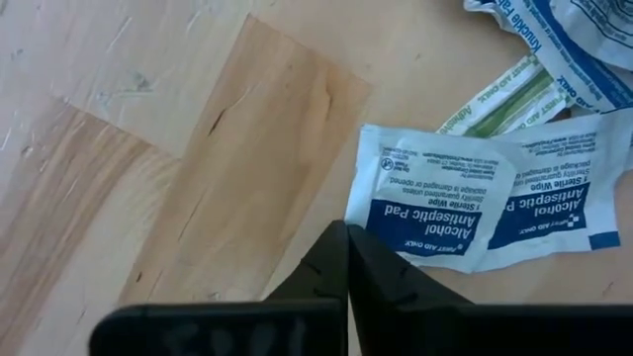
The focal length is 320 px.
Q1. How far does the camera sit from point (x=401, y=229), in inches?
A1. 4.3 inches

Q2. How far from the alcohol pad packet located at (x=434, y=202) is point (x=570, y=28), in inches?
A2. 2.5 inches

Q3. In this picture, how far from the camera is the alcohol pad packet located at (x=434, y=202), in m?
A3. 0.107 metres

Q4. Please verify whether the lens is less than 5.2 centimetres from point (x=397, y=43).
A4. no

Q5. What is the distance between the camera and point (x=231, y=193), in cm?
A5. 10.5 centimetres

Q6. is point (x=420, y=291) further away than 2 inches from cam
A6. yes

